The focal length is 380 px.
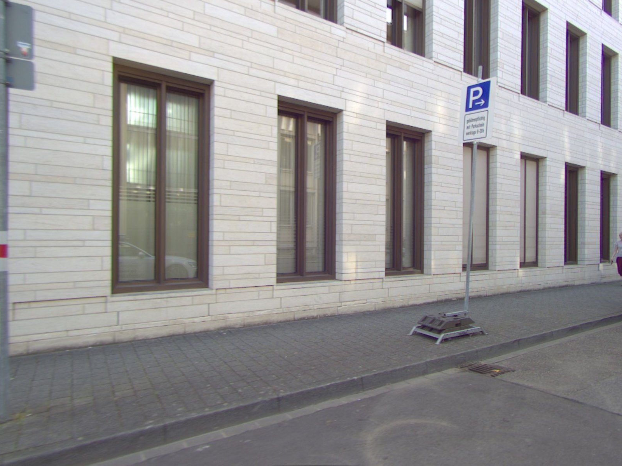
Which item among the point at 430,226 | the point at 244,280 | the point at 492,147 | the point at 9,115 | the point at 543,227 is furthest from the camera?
the point at 543,227

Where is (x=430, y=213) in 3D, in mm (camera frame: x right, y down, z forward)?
(2608, -413, 8328)

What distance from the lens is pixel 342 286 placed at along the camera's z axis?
707 cm

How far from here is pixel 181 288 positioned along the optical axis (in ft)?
18.0

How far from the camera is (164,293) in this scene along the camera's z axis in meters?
5.36

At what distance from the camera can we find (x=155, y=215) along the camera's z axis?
5.64m

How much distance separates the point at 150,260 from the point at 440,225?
5.97 m

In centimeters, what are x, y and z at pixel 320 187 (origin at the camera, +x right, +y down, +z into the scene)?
(20, -86, 758)

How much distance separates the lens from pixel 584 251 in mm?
12237

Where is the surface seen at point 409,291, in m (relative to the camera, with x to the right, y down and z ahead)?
(2.08, 1.18, 7.97)

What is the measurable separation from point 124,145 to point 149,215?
1058 mm

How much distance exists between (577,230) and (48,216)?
13969 millimetres

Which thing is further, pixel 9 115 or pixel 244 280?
pixel 244 280

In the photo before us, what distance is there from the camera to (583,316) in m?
7.04

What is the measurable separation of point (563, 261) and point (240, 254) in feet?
34.5

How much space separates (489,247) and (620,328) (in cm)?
347

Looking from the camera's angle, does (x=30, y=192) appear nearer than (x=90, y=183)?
Yes

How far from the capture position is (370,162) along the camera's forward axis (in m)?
7.38

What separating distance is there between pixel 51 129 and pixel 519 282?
10687 millimetres

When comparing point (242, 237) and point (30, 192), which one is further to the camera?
point (242, 237)

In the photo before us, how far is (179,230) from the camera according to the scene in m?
6.03

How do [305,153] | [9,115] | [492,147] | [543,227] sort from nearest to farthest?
[9,115], [305,153], [492,147], [543,227]

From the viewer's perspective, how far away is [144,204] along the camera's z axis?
571 cm
